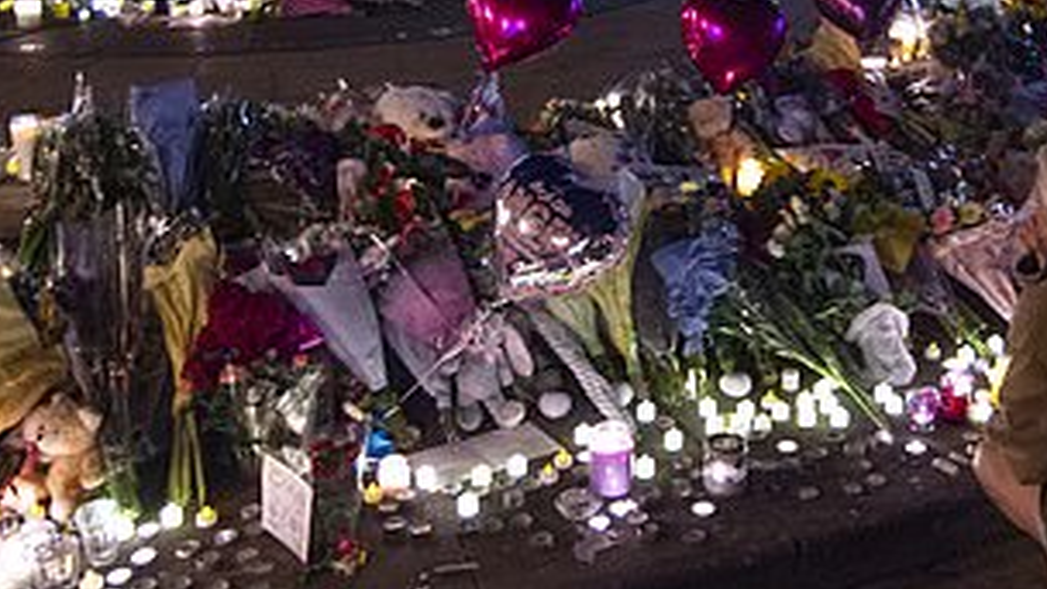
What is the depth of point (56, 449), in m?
3.934
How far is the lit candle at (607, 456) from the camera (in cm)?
414.5
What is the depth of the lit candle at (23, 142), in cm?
593.0
